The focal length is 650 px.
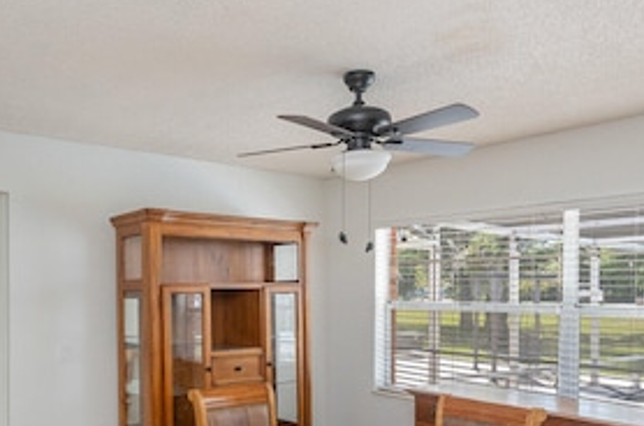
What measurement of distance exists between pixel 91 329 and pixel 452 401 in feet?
7.29

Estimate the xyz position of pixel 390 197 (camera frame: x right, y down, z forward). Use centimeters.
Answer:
(47, -8, 493)

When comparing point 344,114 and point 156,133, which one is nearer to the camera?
point 344,114

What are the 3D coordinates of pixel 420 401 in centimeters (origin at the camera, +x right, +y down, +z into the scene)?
(57, 114, 389)

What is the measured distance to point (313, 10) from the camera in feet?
7.45

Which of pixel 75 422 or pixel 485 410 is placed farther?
pixel 75 422

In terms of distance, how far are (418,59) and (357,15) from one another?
0.51m

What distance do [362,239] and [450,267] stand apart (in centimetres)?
76

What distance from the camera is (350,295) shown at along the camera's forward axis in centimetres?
515

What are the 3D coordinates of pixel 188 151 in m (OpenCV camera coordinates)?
(-0.90, -0.39, 4.32)

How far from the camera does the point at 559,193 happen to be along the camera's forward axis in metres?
4.04

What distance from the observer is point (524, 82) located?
123 inches

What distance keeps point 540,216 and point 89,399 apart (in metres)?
3.01

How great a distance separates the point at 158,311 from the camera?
12.0 ft

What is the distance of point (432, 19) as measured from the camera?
7.91 ft

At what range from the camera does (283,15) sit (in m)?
2.29

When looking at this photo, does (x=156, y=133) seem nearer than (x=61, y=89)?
No

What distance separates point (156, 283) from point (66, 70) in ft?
4.58

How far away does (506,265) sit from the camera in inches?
172

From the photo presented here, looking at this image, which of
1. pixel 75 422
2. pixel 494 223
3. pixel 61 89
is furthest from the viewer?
pixel 494 223

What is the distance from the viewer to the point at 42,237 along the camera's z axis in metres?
3.75

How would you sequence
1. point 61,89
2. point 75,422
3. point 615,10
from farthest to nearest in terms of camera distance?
point 75,422, point 61,89, point 615,10

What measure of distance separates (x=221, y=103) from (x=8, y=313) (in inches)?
69.2
